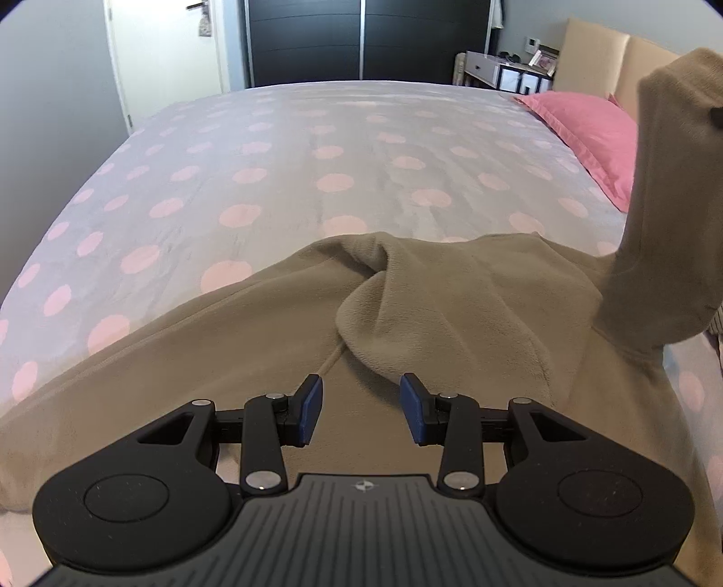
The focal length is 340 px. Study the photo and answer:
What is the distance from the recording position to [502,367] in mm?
279

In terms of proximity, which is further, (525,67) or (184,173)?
(525,67)

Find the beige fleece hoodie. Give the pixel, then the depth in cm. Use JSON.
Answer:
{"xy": [316, 325], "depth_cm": 35.9}

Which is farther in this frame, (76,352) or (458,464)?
(76,352)

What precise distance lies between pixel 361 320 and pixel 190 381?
0.187 m

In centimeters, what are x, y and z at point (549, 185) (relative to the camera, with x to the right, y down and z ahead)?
(43.0, -27.1, 66.9)

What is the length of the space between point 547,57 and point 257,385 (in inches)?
82.69

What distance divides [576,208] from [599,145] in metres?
0.390

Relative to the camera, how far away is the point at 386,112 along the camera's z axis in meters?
0.908

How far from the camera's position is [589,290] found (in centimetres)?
35.1

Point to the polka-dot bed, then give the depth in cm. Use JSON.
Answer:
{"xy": [271, 172], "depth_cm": 63.0}

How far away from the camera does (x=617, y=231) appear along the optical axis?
1.880ft

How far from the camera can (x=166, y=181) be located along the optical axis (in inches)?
24.69

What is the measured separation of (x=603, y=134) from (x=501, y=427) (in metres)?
1.118

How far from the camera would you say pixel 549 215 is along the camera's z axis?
58.1 cm

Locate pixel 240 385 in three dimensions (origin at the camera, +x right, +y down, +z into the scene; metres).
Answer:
(-0.116, 0.077, 0.296)

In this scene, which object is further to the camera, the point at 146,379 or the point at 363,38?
the point at 363,38

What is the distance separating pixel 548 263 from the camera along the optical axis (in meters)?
0.380

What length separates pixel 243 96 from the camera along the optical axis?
105.5 centimetres
